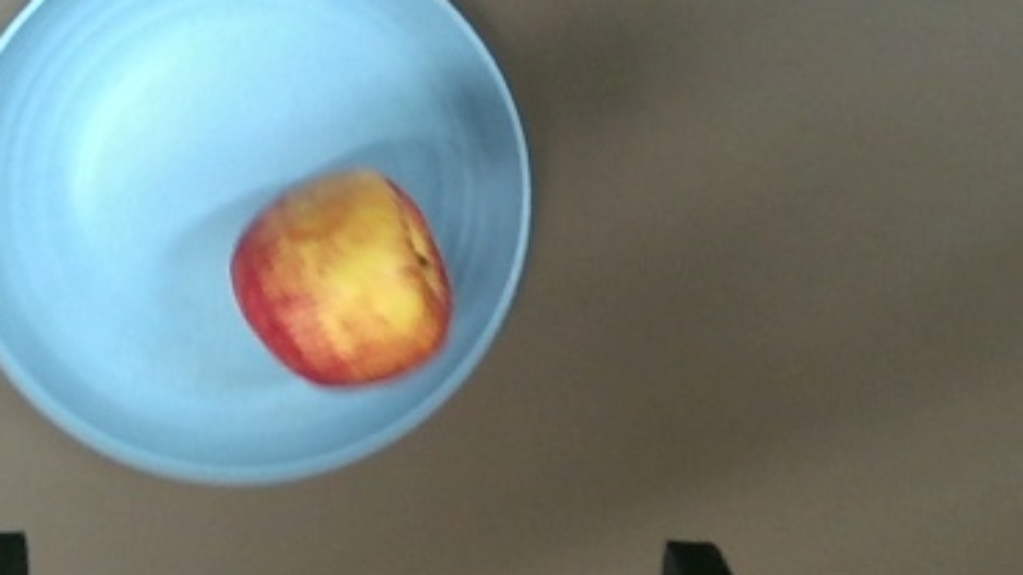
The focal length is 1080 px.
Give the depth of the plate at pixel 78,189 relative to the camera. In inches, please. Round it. Its depth is about 15 inches.
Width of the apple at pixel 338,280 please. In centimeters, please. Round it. It's about 6 centimeters across.
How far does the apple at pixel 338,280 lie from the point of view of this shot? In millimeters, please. About 338 millimeters.
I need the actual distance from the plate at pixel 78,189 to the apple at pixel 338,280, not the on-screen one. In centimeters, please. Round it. Approximately 11 centimeters.
